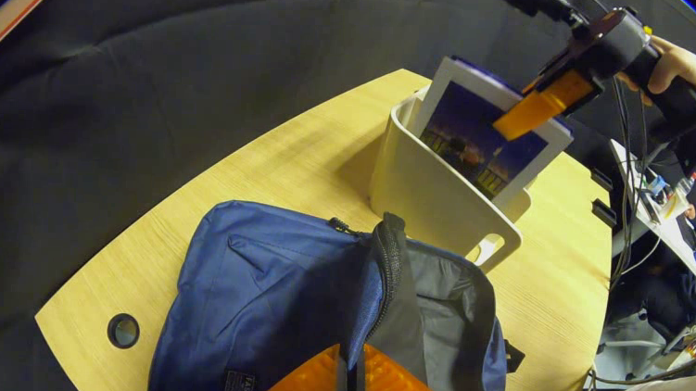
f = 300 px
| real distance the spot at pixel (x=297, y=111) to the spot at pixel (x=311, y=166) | 163 millimeters. |
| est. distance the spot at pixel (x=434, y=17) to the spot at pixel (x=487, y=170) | 696 millimeters. |
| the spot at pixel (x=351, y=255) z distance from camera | 323 millimeters. |
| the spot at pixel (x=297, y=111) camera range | 598 millimeters. |
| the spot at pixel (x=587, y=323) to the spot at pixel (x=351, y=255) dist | 481 millimeters. |
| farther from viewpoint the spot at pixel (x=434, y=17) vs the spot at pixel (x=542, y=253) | The spot at pixel (x=434, y=17). |
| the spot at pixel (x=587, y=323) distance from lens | 365 millimeters. |
